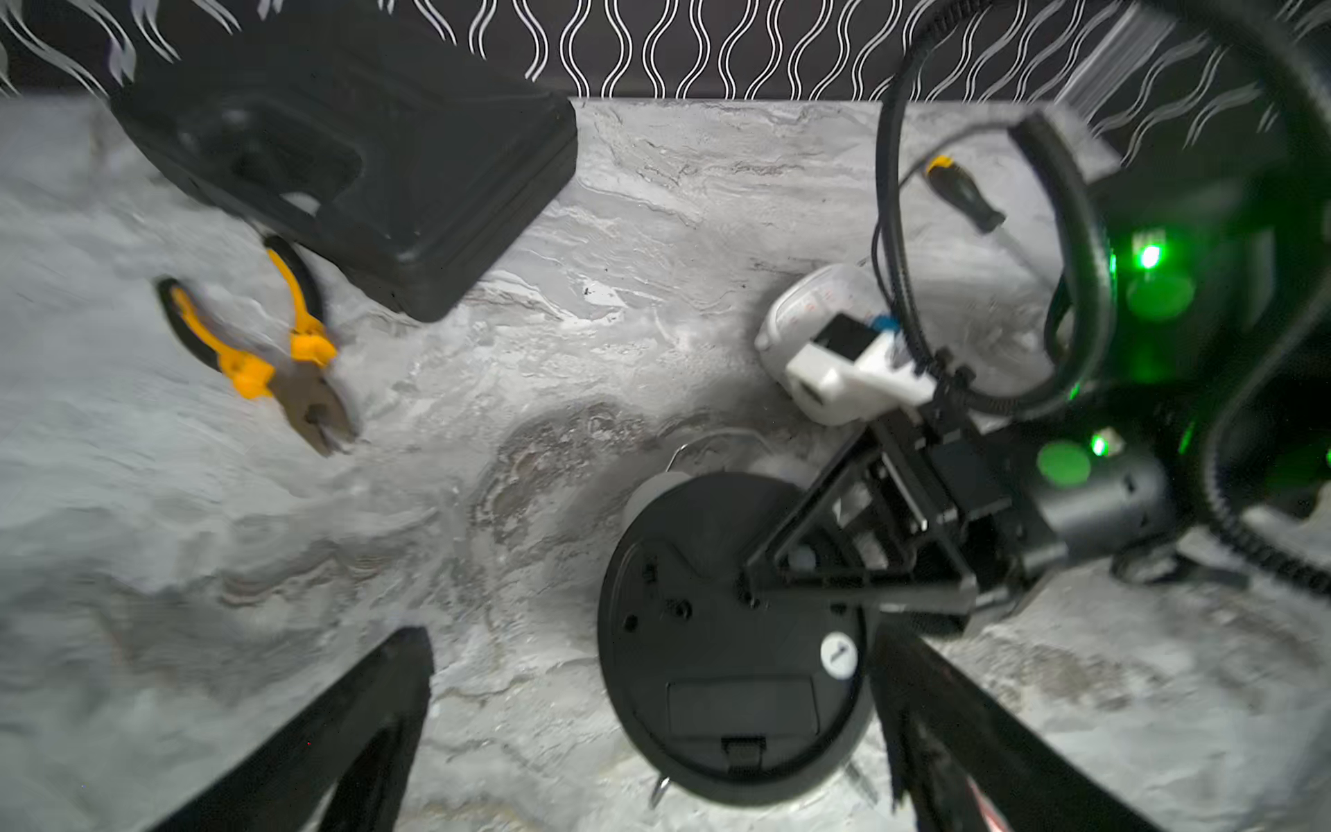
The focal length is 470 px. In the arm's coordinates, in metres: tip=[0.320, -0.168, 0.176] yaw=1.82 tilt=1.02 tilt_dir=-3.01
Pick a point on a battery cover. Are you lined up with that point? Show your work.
Battery cover: at (742, 711)
Going straight down, the gripper lands at: (609, 674)
Gap right in the image ~ 0.048 m
Gap up in the image ~ -0.011 m
Image right, in the arm's axes = (cos(yaw), sin(yaw)) = (cos(1.82), sin(1.82)) = (-0.247, 0.969)
Image up, in the arm's axes = (-sin(yaw), cos(yaw)) = (-0.969, -0.247)
Move = gap right * image right + gap up * image up = 0.048 * (-0.247, 0.969) + (-0.011) * (-0.969, -0.247) = (-0.001, 0.049) m
New position = tip + move = (0.320, -0.168) + (-0.001, 0.049) = (0.319, -0.119) m
Distance to move = sqrt((-0.001)**2 + 0.049**2) = 0.049 m
Lined up (within 0.02 m)? 0.049 >= 0.02, so no
